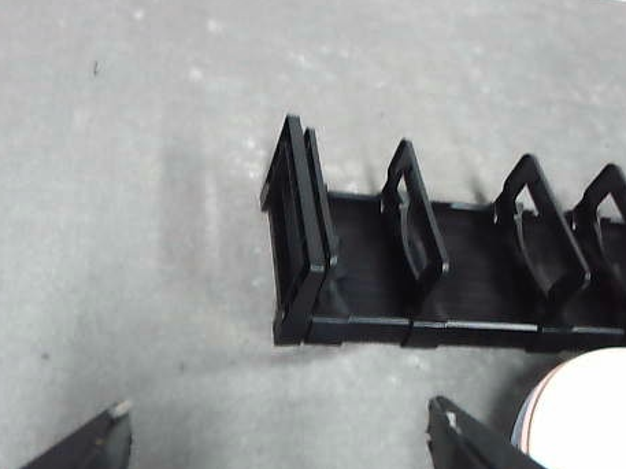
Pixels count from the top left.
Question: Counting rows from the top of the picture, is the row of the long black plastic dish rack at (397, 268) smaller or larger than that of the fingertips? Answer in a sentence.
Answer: The row number is smaller for the long black plastic dish rack at (397, 268).

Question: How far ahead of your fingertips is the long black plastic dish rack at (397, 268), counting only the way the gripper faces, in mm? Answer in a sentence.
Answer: In the gripper's forward direction, the gap from the tips to the long black plastic dish rack measures 286 millimeters.

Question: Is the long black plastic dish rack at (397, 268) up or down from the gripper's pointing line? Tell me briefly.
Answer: Move down.

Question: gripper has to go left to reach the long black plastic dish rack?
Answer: Nope

